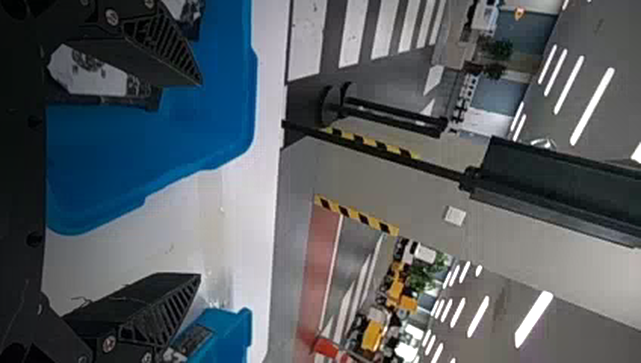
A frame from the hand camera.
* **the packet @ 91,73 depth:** 0.25 metres
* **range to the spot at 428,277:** 10.02 metres
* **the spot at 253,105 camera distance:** 0.40 metres
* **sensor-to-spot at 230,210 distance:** 0.56 metres
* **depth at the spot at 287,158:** 2.31 metres
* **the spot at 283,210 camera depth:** 2.52 metres
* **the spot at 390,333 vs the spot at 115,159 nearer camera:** the spot at 115,159
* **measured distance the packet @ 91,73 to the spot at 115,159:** 0.09 metres
